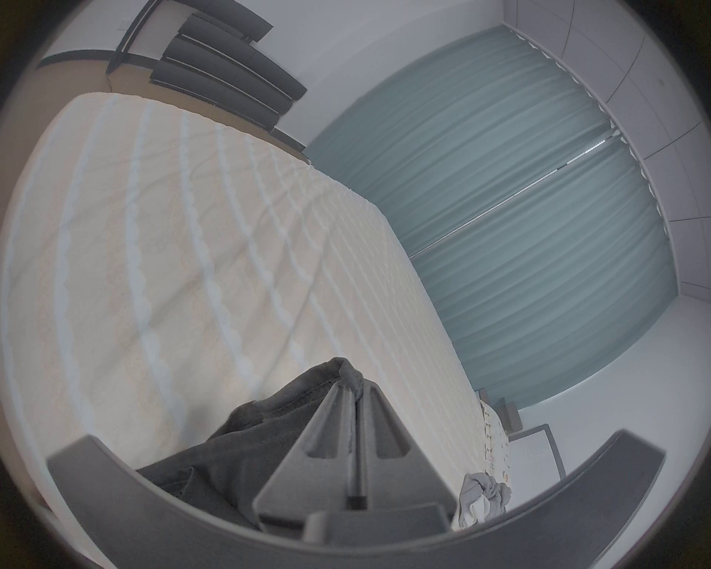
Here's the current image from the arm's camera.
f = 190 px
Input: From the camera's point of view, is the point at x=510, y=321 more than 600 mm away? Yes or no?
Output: Yes
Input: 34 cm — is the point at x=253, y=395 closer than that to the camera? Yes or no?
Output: Yes
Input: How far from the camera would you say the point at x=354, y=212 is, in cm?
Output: 73.9
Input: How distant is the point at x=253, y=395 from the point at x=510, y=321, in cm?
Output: 168.5
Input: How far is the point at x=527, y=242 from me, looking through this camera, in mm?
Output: 1098
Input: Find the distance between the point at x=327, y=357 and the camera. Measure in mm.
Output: 269
